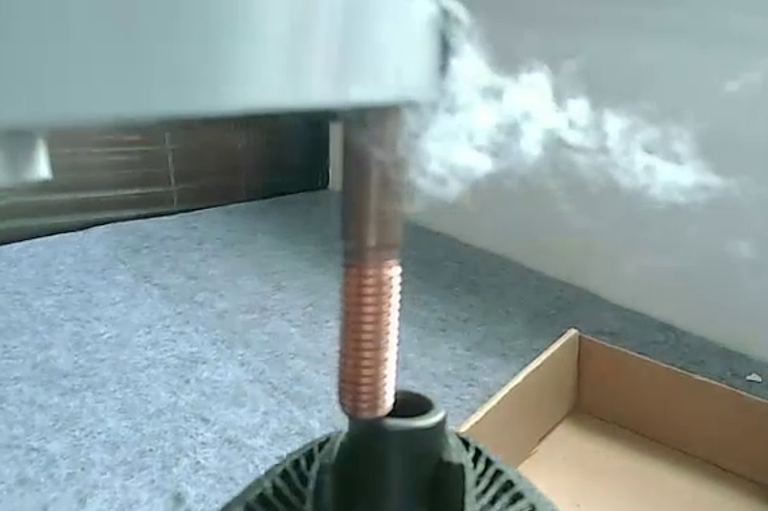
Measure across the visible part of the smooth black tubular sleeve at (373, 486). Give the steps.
Real size ≈ 1.8 cm
Opposite edges: (333, 482), (430, 493)
Apparent size = √((430 − 333)² + (493 − 482)²) = 98 px
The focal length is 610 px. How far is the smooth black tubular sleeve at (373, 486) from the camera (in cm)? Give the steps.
Distance from the camera = focal length × real size ÷ apparent size = 610 × 1.8 ÷ 98 = 11.2 cm
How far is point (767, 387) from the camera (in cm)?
41.6
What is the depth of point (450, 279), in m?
0.55
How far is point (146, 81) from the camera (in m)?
0.06
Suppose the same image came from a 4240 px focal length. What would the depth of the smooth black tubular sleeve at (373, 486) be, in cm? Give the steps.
Distance from the camera = focal length × real size ÷ apparent size = 4240 × 1.8 ÷ 98 = 77.9 cm
